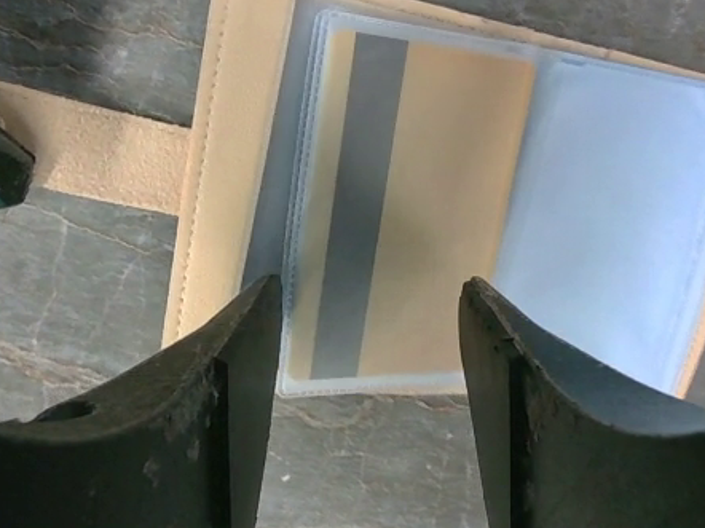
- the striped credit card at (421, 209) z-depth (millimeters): 161
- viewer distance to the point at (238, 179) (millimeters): 155
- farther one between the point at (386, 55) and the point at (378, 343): point at (378, 343)
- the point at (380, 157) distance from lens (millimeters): 155
